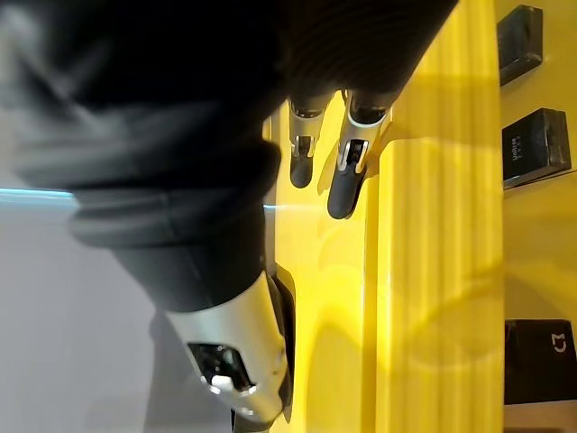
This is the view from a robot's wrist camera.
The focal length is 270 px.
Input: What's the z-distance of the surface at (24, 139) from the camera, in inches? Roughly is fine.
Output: 2 in
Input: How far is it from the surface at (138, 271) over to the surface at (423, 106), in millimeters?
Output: 136 mm
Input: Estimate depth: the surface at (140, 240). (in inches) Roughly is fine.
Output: 3 in
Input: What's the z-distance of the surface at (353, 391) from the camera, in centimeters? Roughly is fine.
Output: 13 cm
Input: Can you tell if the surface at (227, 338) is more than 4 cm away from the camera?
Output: Yes
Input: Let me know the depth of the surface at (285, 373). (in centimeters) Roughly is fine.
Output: 15 cm
